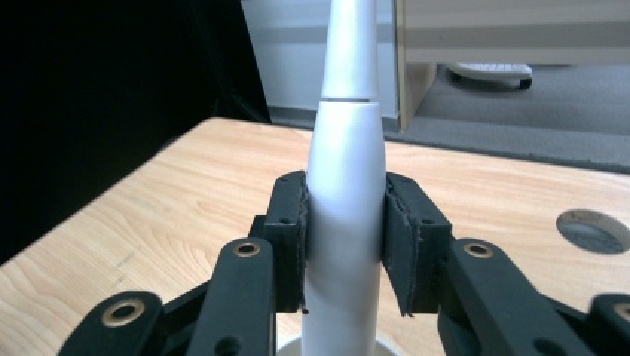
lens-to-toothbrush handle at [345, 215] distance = 0.089 m
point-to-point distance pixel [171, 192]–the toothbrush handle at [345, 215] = 0.381 m
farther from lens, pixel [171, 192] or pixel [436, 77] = pixel [436, 77]
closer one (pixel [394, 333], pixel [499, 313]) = pixel [499, 313]
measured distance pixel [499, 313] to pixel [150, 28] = 1.257 m
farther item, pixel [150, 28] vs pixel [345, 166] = pixel [150, 28]
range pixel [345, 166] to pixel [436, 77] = 1.884 m
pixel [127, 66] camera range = 1.003 m
